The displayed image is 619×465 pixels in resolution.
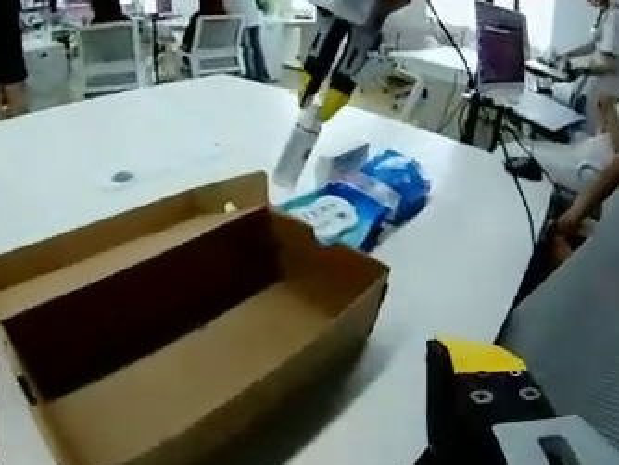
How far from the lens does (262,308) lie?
1.342ft

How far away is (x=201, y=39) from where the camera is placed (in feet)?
9.165

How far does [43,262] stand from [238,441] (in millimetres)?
295

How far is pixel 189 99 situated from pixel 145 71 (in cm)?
186.6

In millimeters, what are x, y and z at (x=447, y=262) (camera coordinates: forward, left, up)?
(513, -190, -44)

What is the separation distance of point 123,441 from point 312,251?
25.0cm

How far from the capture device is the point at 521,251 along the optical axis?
0.546 meters

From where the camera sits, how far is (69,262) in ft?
1.287

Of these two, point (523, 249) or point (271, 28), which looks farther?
point (271, 28)

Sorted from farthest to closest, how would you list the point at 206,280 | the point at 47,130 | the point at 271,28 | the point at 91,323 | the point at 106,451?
1. the point at 271,28
2. the point at 47,130
3. the point at 206,280
4. the point at 91,323
5. the point at 106,451

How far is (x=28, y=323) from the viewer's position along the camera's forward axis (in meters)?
0.241

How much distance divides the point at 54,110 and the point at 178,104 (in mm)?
377

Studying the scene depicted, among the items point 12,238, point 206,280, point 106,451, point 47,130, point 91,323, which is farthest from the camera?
point 47,130

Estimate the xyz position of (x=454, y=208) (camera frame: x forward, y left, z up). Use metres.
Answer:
(0.639, -0.250, 0.033)

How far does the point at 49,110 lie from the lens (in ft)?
2.970

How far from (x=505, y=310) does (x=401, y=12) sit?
17.275 feet

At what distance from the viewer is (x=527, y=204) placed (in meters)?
0.668

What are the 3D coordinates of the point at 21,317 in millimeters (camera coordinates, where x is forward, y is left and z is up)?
(235, 211, -74)

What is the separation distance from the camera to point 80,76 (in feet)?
7.484

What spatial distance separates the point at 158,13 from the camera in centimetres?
336.6

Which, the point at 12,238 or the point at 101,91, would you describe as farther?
the point at 101,91

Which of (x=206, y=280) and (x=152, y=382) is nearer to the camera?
(x=152, y=382)

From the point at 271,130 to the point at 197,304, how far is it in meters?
0.578
